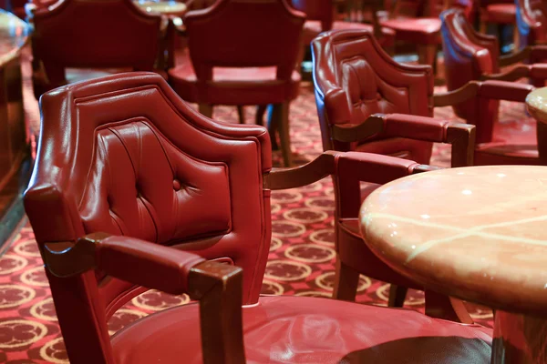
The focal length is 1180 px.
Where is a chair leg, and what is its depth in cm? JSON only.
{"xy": [284, 135], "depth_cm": 496.0}
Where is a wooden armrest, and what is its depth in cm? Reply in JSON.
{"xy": [415, 132], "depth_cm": 327.0}
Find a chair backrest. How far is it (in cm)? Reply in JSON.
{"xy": [145, 187], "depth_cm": 269.0}
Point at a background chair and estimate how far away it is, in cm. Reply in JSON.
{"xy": [373, 132], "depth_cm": 330.4}
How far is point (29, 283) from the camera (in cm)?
379.6
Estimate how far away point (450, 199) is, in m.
2.509
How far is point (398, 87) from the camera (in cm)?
359.4
